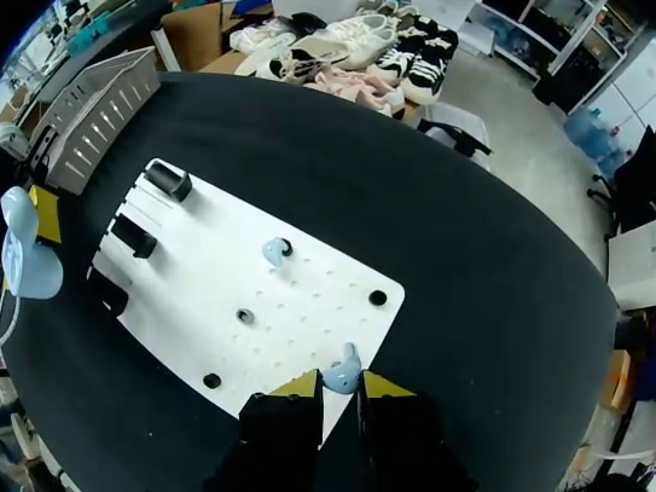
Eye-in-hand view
The depth of the spot at pixel (334, 254) is 0.199 m.
The camera sees the spot at pixel (250, 229) at a depth of 0.204 m.
From the camera's viewpoint, the farther of the spot at pixel (237, 331) and the spot at pixel (363, 77) is the spot at pixel (363, 77).
From the spot at pixel (504, 126) to the spot at pixel (250, 229) it is 1.873 m.
The z-distance from the camera to the spot at pixel (406, 97) is 0.571 m.
